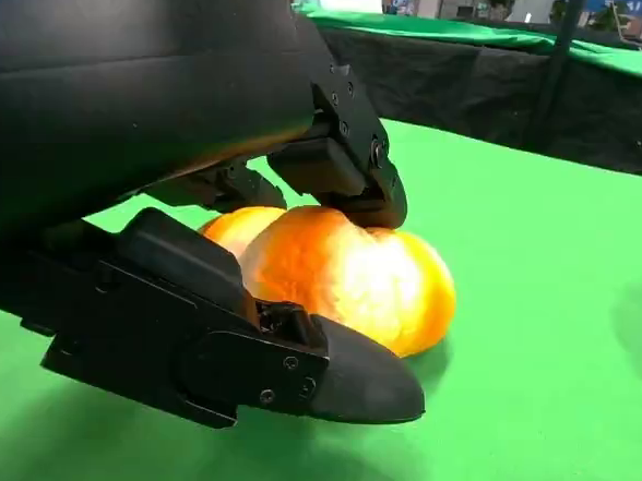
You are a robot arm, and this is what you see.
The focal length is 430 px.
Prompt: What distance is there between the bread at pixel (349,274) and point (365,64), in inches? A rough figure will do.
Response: ~33 in

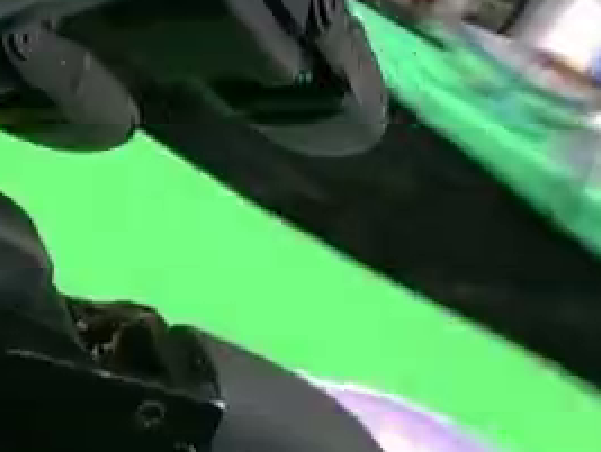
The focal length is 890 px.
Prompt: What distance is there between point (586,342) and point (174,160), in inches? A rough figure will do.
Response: ~25 in

